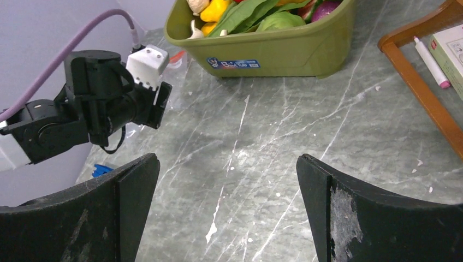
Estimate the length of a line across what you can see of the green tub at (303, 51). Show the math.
True size ≈ 35.0 cm
Opposite edges: (167, 39), (351, 39)
Size in pixels = 351 - 167 = 184 px
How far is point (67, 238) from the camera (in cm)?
7.0
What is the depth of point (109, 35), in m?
0.792
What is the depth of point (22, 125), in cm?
28.2
